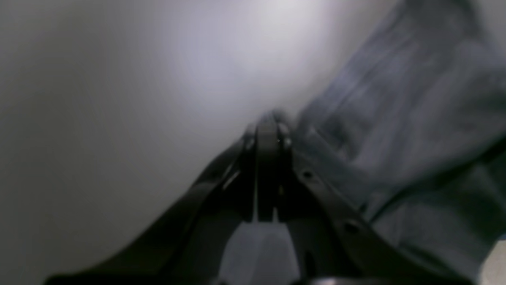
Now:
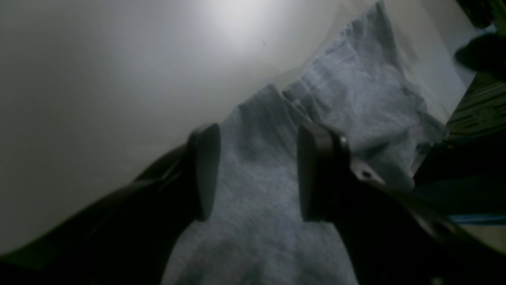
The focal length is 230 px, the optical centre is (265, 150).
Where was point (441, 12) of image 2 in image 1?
out of view
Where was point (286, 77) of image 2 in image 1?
[310, 89]
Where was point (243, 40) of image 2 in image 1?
[255, 56]
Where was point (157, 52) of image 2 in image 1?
[158, 92]
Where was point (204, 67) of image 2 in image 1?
[208, 99]
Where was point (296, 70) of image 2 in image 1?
[325, 78]
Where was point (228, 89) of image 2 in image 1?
[237, 118]
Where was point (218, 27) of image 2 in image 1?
[224, 48]
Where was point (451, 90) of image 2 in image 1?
out of view
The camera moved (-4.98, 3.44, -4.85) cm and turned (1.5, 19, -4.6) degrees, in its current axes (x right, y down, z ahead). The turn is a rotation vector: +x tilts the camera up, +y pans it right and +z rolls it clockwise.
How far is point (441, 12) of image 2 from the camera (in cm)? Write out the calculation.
Match in image 1: out of view, so can't triangulate
Depth ~ 53.0 cm
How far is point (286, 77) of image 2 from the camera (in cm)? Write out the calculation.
Match in image 1: (310, 89)
Lens distortion: small
With the camera's turn undone = (310, 89) rotated by (-1.5, -19, 4.6) degrees = (237, 97)
Parallax in x = 237 - 286 = -49 px
Pixels from centre = 237 - 265 = -28 px
Depth = (focal length * move right - pixels from centre * move ahead) / parallax = (230 * (-4.98) - (-28) * (-4.85)) / (-49) = (-1145.4 - 135.8) / (-49) = -1281.2 / (-49) = 26.1 cm
